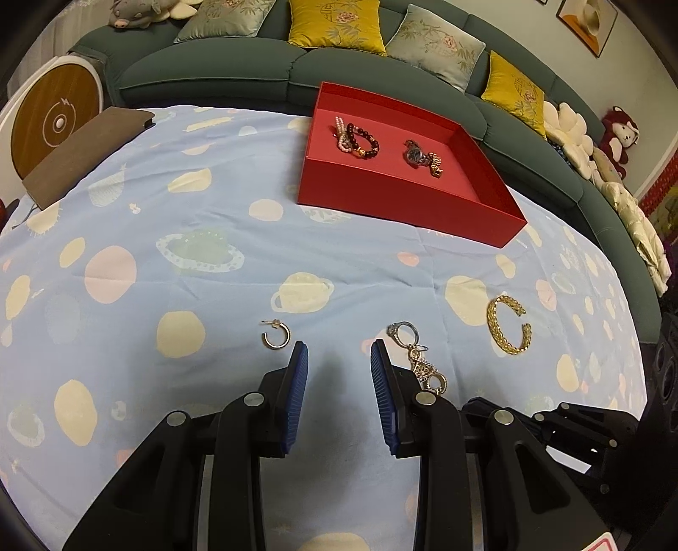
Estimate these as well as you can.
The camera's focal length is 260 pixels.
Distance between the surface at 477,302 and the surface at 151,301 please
around 10.4 in
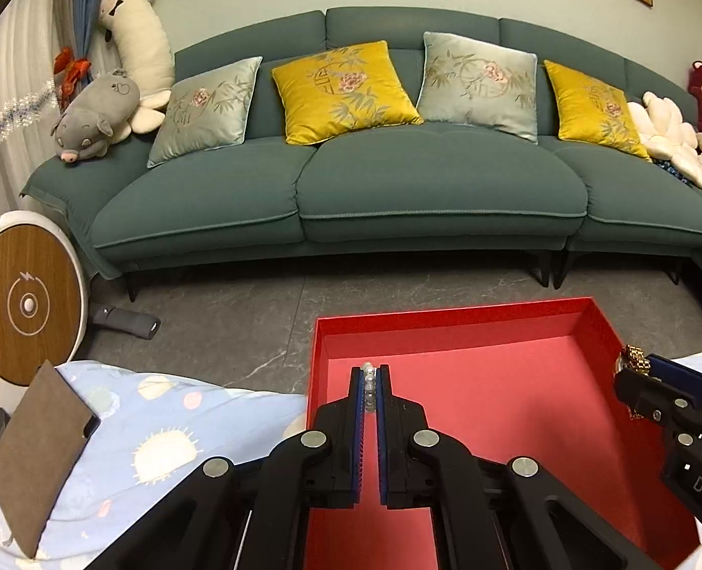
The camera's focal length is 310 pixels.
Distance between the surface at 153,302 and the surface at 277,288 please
around 19.3 in
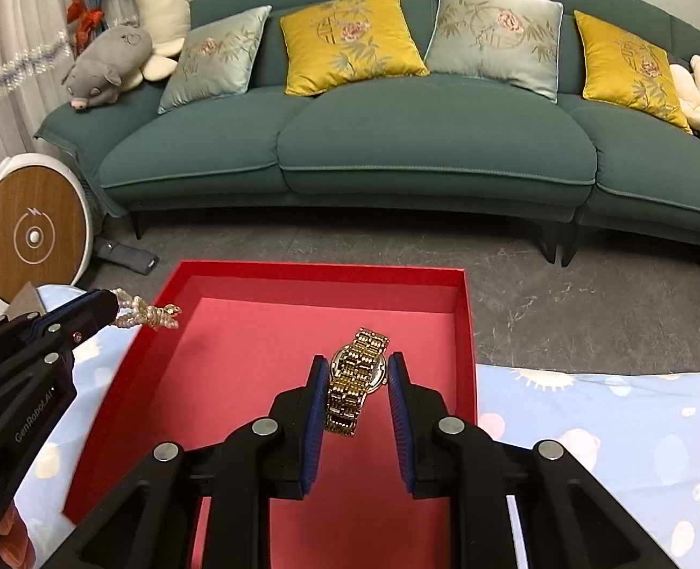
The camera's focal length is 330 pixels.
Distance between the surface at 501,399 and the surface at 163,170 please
around 35.8 in
